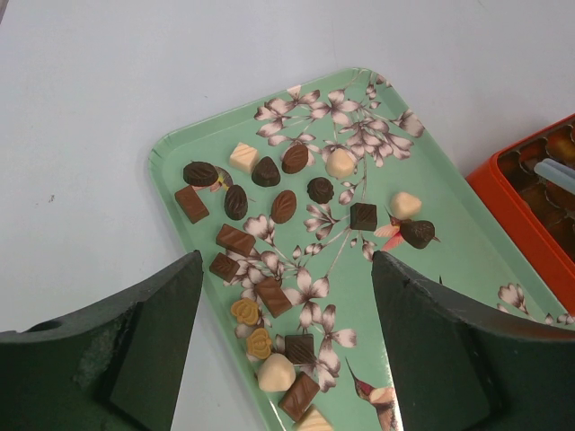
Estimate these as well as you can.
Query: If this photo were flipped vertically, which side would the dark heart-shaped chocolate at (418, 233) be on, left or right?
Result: Right.
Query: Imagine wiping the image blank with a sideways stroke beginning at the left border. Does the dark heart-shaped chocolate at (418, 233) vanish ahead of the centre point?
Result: No.
